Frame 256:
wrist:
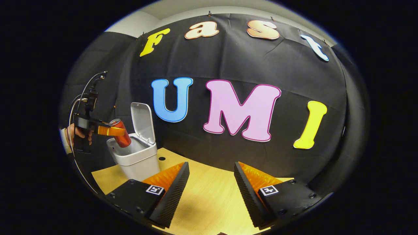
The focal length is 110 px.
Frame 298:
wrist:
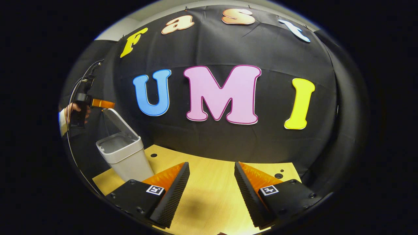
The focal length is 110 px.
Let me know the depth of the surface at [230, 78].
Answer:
44.9 cm
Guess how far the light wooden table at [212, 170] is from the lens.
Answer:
60.3 cm
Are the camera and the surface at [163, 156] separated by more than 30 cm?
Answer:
yes
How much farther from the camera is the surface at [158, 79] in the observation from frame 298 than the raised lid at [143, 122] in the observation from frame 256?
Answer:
9.1 cm
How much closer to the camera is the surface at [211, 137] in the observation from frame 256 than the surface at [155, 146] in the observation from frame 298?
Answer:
24.3 cm
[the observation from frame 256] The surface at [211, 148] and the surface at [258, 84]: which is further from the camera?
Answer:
the surface at [211, 148]
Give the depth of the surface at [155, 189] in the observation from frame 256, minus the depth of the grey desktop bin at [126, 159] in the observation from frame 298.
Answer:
-24.0 cm
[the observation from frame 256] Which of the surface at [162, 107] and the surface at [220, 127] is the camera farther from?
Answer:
the surface at [162, 107]
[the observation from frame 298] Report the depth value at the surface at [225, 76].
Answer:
45.4 cm
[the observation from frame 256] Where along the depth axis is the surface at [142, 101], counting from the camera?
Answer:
78.8 cm
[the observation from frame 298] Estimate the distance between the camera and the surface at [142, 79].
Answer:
56.5 cm
